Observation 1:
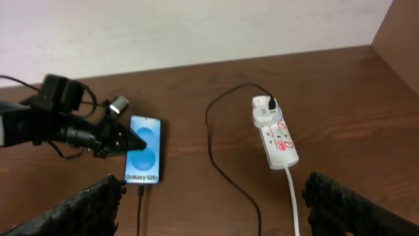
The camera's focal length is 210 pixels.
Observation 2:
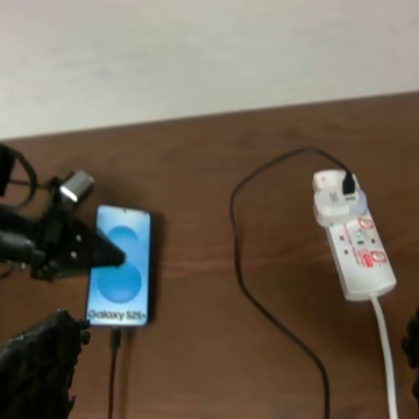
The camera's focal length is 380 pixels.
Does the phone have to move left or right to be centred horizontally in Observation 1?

right

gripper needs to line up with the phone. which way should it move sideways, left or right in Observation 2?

left

